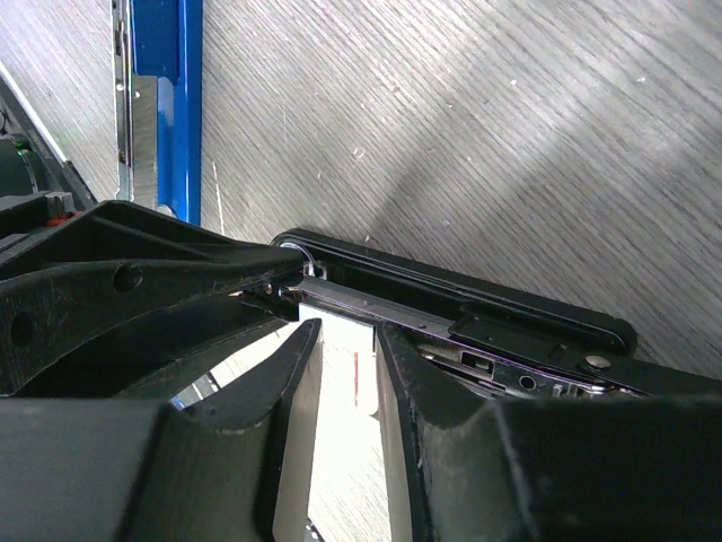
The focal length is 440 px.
Query: Who is nearer to the camera, pixel (146, 121) or pixel (526, 134)?
Result: Pixel (526, 134)
Query: For this image, determine the depth of pixel (482, 125).
Result: Approximately 14.0 centimeters
Query: How far is pixel (528, 156) from where the picture was taken?
Result: Approximately 13.4 centimeters
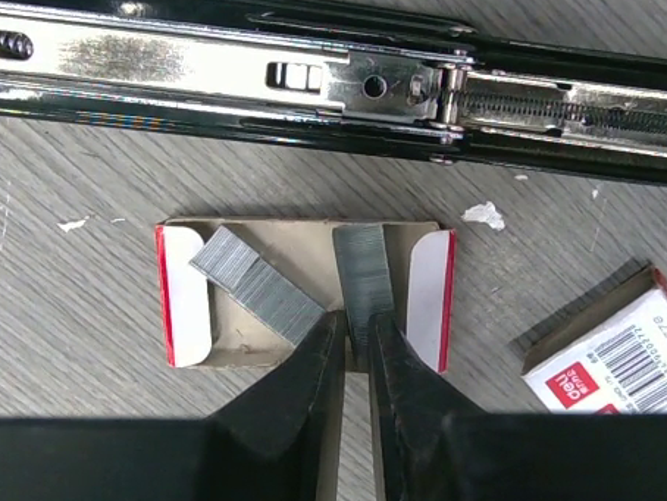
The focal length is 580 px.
Query: Who is nearer to the camera, pixel (600, 312) or pixel (404, 93)?
Result: Pixel (404, 93)
Query: For this image, determine the depth of pixel (65, 482).
Result: Approximately 3.3 centimeters
Query: How far is pixel (146, 81) from where the picture was taken?
Result: Approximately 11.5 centimeters
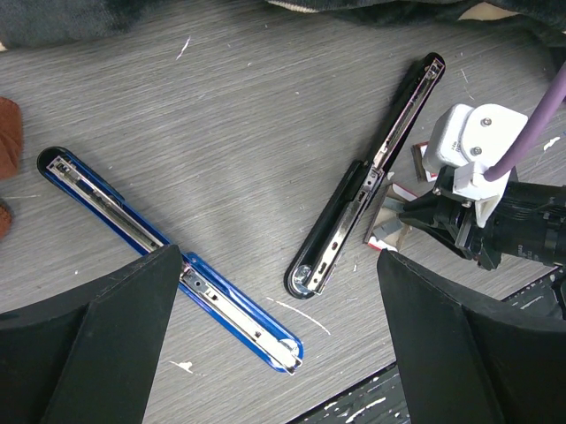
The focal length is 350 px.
Query: Who is nearer to the camera, pixel (527, 387) or pixel (196, 151)?
Result: Pixel (527, 387)
Query: For this image, determine the depth of pixel (226, 32).
Result: Approximately 32.6 centimeters
Query: How far is pixel (521, 217) from where the picture was taken?
Result: Approximately 23.9 centimeters
